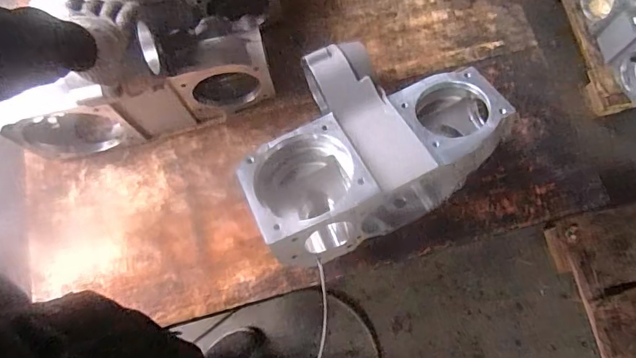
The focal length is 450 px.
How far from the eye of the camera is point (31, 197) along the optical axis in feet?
2.936

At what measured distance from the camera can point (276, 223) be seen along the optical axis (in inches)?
26.25

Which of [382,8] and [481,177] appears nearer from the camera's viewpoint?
[481,177]

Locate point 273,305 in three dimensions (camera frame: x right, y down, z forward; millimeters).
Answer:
(-118, 341, 1248)

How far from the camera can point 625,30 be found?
1177 millimetres

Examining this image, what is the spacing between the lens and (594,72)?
131.1 centimetres

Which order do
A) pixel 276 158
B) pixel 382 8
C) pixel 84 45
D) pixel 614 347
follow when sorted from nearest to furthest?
pixel 84 45, pixel 276 158, pixel 382 8, pixel 614 347

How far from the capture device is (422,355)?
1205mm

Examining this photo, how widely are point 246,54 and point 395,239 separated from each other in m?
0.429

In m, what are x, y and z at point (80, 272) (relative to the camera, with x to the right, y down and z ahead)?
(-0.416, 0.164, 0.831)

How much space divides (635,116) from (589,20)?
341mm

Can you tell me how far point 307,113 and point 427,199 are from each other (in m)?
0.305

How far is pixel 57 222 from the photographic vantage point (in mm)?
894

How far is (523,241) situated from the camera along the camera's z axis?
124.9 centimetres

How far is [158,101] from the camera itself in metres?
0.923

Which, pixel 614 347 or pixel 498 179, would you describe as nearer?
pixel 498 179

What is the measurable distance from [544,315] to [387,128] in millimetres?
811

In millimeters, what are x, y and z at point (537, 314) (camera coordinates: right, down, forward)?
(593, 365, 1203)

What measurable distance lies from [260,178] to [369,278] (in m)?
0.597

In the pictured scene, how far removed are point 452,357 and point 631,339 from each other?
17.47 inches

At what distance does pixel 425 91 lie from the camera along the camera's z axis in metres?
0.785

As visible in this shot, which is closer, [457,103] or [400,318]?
[457,103]

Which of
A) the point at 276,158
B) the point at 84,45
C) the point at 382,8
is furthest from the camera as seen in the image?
the point at 382,8
